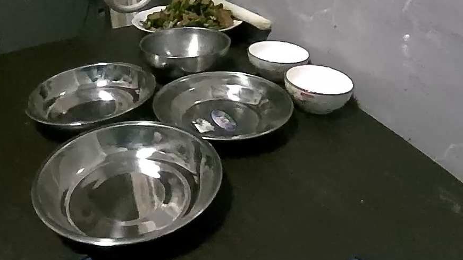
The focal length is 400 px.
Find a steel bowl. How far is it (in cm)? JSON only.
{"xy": [129, 181], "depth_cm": 34.5}
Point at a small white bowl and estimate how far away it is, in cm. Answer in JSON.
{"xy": [318, 88], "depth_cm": 46.7}
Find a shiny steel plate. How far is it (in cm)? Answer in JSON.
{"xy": [82, 98], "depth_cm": 48.0}
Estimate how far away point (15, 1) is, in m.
1.057
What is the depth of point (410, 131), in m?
0.416
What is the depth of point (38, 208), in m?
0.285
